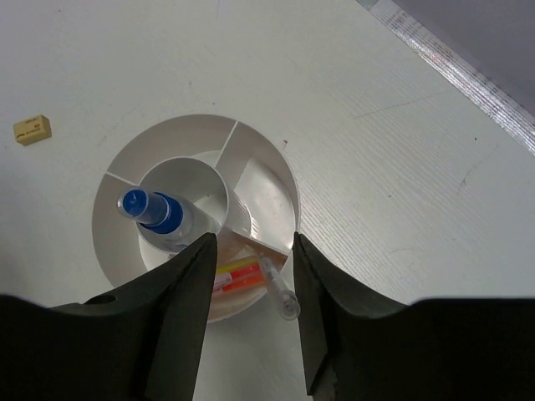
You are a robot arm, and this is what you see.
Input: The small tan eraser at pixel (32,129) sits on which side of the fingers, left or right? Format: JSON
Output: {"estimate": "left"}
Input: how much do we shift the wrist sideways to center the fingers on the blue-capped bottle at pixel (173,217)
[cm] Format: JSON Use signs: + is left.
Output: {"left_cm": 4.7}
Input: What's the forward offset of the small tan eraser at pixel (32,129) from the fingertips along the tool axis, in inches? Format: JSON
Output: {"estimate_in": 7.8}
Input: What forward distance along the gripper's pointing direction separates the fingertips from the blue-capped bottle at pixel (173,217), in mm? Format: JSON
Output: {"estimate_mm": 30}
